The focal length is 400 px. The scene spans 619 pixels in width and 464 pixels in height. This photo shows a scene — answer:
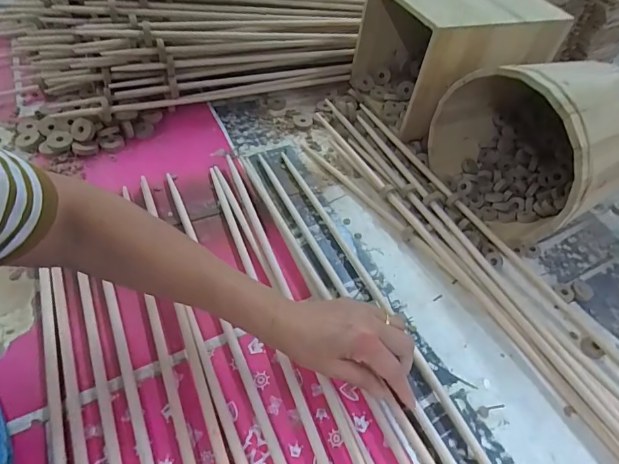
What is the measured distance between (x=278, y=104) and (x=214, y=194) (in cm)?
25.4

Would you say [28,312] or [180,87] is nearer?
[28,312]

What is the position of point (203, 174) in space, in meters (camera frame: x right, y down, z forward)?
(-0.166, -0.092, 0.634)

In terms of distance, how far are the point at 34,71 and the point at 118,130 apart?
223 millimetres

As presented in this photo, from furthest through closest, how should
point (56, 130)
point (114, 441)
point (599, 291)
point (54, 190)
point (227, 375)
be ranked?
1. point (56, 130)
2. point (599, 291)
3. point (227, 375)
4. point (114, 441)
5. point (54, 190)

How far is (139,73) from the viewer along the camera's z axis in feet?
2.159

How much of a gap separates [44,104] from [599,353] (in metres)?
0.912

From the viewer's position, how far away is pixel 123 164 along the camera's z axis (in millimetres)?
642

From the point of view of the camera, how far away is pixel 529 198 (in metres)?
0.578

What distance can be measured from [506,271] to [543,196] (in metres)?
0.129

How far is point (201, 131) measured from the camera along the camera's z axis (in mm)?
687

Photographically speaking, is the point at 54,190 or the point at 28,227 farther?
the point at 54,190

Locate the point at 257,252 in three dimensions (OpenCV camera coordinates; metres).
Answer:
(-0.069, 0.027, 0.542)

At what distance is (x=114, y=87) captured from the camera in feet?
2.165

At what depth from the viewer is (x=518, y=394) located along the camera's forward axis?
442 millimetres

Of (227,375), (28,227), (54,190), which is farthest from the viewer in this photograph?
(227,375)

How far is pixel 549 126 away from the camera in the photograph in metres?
0.597

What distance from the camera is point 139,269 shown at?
1.212 feet

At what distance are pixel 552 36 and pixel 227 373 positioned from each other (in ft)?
2.262

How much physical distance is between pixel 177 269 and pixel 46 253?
0.108 meters

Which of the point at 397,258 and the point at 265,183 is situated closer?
the point at 397,258

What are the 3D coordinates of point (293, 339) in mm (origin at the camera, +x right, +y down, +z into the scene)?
(-15, 101, 383)

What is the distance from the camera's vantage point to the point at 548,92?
421mm
